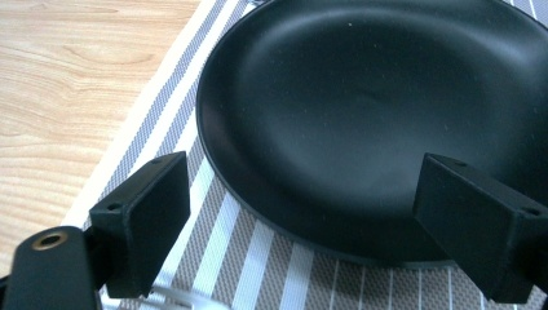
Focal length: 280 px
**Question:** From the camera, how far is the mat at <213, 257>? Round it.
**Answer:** That's 6 inches.

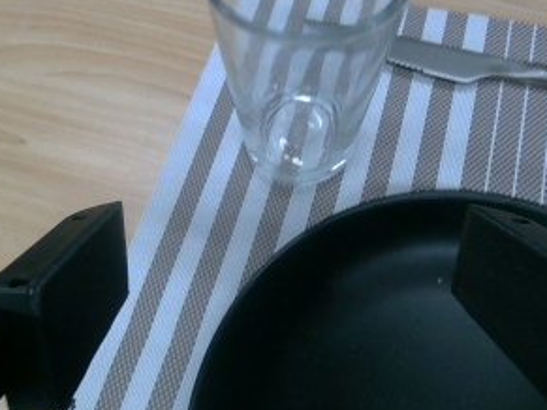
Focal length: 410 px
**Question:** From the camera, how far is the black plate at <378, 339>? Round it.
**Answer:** That's 7 inches.

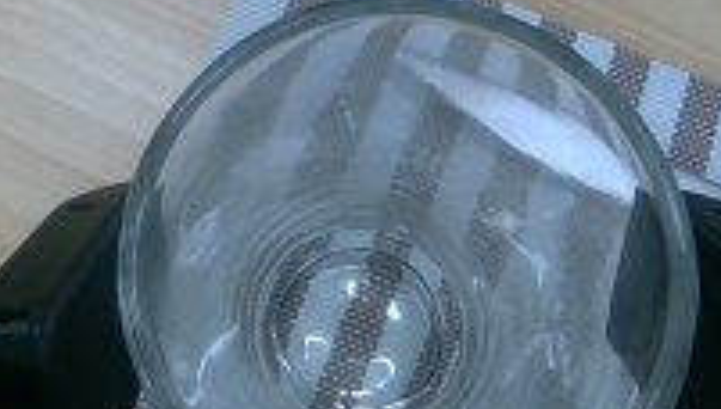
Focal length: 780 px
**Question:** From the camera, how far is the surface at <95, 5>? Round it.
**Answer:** That's 8 inches.

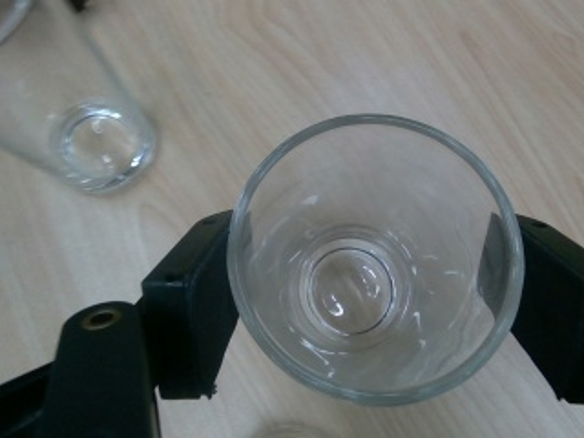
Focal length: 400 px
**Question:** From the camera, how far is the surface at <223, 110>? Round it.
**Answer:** That's 9 inches.

